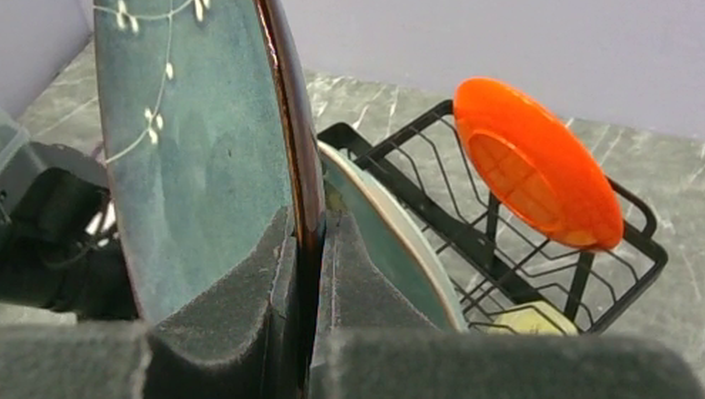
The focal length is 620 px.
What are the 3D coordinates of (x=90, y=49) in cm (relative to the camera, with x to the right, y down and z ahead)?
(-43.6, -24.9, 99.7)

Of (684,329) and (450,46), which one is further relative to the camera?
(450,46)

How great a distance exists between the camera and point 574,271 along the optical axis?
667mm

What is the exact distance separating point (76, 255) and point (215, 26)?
0.317m

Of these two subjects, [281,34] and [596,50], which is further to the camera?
[596,50]

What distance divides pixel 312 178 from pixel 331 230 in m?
0.011

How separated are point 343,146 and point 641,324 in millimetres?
372

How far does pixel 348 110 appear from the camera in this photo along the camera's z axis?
86.6 centimetres

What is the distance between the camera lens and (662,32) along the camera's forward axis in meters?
0.689

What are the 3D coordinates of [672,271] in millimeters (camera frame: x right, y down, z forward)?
(345, 76, 679)

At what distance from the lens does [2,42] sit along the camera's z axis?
2.921 feet

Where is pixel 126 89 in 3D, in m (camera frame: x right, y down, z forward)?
(-0.100, -0.049, 0.266)

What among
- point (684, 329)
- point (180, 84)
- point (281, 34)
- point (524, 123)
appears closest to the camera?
point (281, 34)

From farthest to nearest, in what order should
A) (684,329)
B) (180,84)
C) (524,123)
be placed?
(684,329) → (524,123) → (180,84)

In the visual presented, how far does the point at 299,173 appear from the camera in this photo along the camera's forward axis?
12.3 cm

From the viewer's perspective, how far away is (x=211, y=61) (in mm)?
204

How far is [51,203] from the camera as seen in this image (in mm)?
412

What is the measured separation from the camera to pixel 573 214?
1.427 feet

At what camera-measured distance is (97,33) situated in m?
0.266

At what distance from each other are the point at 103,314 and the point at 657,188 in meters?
0.623

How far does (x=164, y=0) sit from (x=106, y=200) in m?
0.250

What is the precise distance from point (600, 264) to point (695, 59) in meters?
0.261
